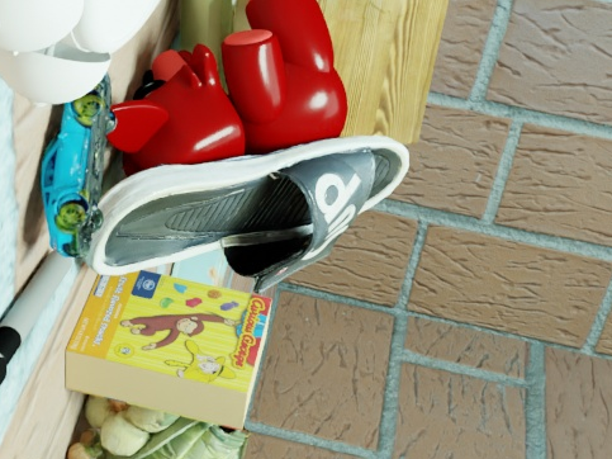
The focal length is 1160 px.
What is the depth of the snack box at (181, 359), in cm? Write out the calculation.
Endpoints: (77, 321), (261, 364)
Real size ≈ 13.4 cm
Size in the image = √((261 - 77)² + (364 - 321)²) = 189 px
Distance = focal length · real size / size in the image = 1160 · 13.4 / 189 = 82.2 cm
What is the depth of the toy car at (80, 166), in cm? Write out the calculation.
Endpoints: (105, 76), (76, 258)
Real size ≈ 10.1 cm
Size in the image = √((105 - 76)² + (258 - 76)²) = 184 px
Distance = focal length · real size / size in the image = 1160 · 10.1 / 184 = 63.7 cm
